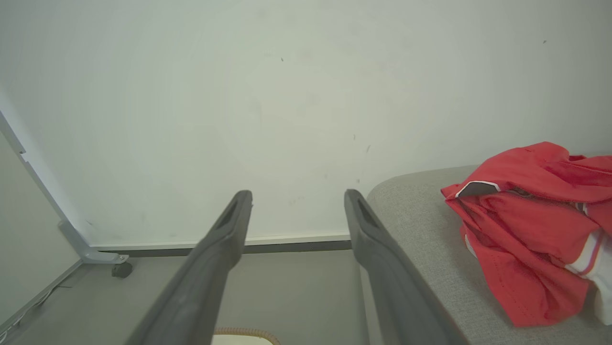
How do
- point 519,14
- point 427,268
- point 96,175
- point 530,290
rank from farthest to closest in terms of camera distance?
point 96,175 > point 519,14 > point 427,268 > point 530,290

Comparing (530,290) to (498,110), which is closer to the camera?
(530,290)

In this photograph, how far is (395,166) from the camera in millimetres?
613

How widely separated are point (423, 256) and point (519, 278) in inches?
3.98

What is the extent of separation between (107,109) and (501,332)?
3.035 feet

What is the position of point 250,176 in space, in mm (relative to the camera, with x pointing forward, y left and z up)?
(683, 158, -13)

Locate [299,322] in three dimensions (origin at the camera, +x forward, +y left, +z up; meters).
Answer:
(0.576, 0.012, -0.378)

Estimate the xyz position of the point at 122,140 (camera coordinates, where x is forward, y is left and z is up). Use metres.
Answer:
(0.685, 0.549, 0.094)

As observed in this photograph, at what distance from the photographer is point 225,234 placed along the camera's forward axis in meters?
0.082

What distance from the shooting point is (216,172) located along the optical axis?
693 mm

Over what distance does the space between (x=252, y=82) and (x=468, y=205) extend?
0.511 m

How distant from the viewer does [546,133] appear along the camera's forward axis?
0.524 meters

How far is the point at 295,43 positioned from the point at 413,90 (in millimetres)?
292

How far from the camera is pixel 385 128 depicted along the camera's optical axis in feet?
1.885

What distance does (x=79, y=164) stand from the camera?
0.746m

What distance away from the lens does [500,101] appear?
1.682 ft

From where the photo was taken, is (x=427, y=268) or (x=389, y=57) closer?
(x=427, y=268)

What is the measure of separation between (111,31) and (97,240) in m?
0.798

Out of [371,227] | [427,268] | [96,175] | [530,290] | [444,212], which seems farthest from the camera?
[96,175]

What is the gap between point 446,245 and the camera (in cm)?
28.8

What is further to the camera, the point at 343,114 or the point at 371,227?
the point at 343,114

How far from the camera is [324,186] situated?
0.666 m

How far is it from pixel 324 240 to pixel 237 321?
328 mm
